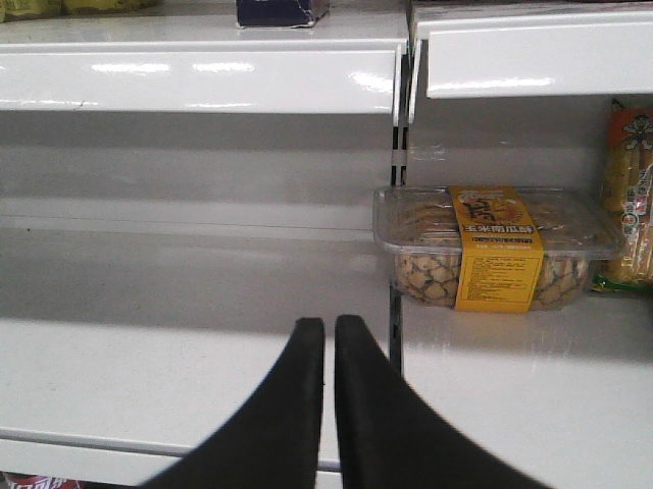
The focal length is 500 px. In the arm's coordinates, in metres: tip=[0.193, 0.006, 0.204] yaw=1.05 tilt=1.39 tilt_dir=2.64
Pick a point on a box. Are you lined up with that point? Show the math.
Box: at (415, 224)
Going straight down, the gripper lands at: (326, 355)
Error right in the image ≈ 0.089 m
Error up in the image ≈ 0.360 m
Image right, in the arm's axes = (cos(yaw), sin(yaw)) = (cos(1.05), sin(1.05)) = (0.498, 0.867)
Image up, in the arm's axes = (-sin(yaw), cos(yaw)) = (-0.867, 0.498)
Move = error right * image right + error up * image up = 0.089 * (0.498, 0.867) + 0.360 * (-0.867, 0.498) = (-0.268, 0.256) m
Goal = tip + move = (0.193, 0.006) + (-0.268, 0.256) = (-0.075, 0.262) m
Length of the move = sqrt((-0.268)^2 + 0.256^2) = 0.371 m
Lined up (within 0.02 m)? 0.371 >= 0.02, so no
